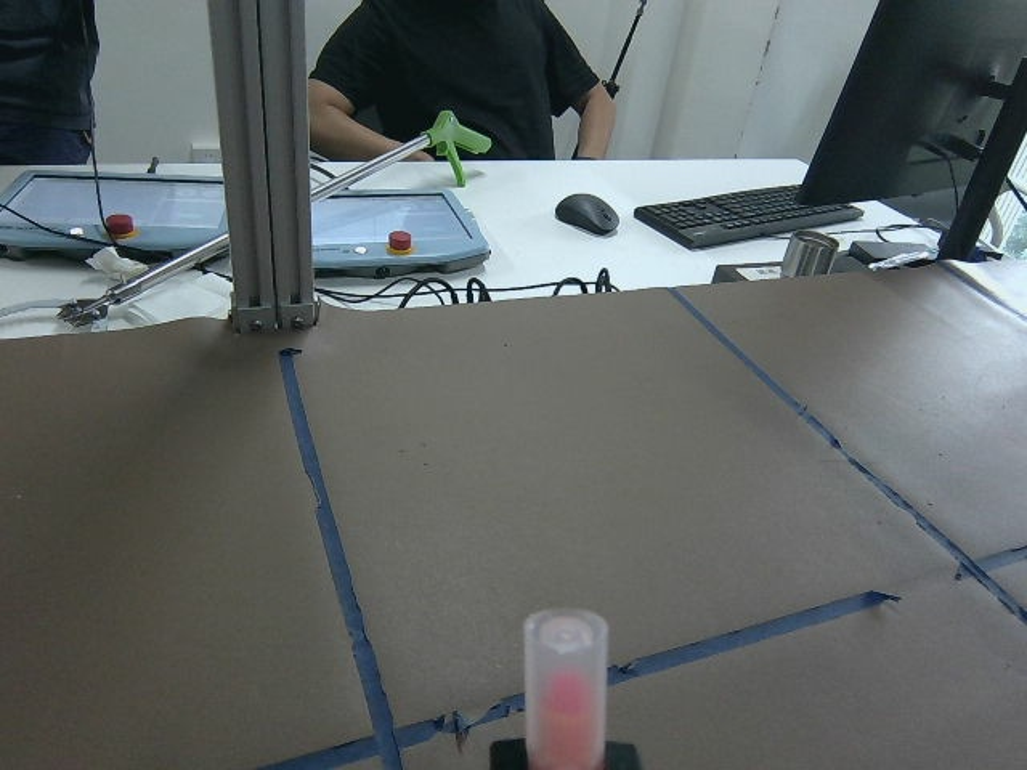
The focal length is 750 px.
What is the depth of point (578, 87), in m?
1.54
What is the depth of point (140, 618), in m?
0.39
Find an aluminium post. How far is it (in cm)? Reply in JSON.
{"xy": [265, 161], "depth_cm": 53.9}
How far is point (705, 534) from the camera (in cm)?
49.2
